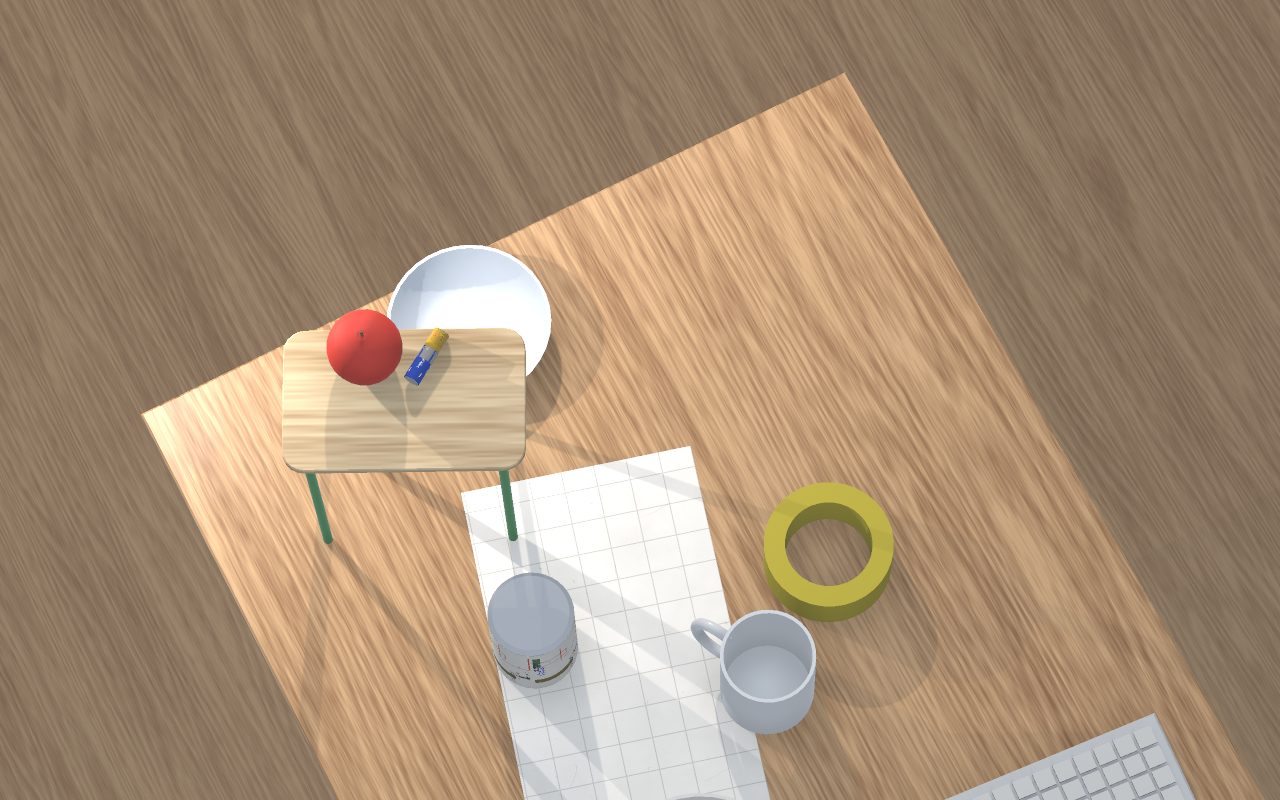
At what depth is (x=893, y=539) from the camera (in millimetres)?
4067

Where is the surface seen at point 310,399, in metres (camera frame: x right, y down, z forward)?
(-0.275, 0.000, 3.925)

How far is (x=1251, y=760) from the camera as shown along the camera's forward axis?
5014mm

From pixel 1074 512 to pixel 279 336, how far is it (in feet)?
4.378

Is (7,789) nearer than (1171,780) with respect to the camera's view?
No

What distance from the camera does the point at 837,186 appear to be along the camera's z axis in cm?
422.7

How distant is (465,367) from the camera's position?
154.79 inches

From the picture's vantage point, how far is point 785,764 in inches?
159.54

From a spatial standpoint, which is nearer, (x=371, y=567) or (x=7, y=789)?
(x=371, y=567)

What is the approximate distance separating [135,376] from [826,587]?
134.8cm

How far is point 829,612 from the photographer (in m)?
4.066

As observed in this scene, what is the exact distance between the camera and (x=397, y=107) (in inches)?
207.81

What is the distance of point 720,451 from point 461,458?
0.326m

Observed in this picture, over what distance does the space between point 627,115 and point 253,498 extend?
1245mm

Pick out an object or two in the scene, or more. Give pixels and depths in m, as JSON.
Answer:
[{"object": "mug", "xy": [763, 669], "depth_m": 4.076}, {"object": "can", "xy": [533, 630], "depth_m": 3.981}]

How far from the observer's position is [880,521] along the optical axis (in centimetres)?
407.2

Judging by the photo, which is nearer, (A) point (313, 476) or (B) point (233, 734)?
(A) point (313, 476)

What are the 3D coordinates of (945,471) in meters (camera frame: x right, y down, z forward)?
(0.269, 0.063, 4.137)
